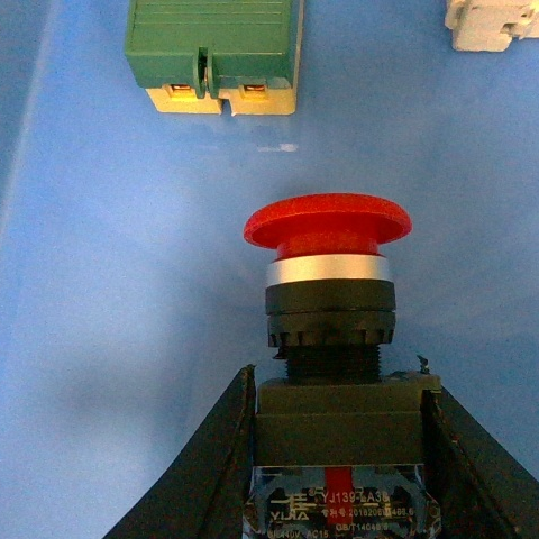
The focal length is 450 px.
Query: Which one's further back, the green terminal block or the blue tray?
Result: blue tray
Query: Teleop here, how wide is the button so I can set the jaws in mm?
Result: 11
Query: The green terminal block @ (x=212, y=56) to the blue tray @ (x=43, y=281), how far in mm?
Result: 78
Query: Check the length of the button. Report lengths in mm.
Result: 34
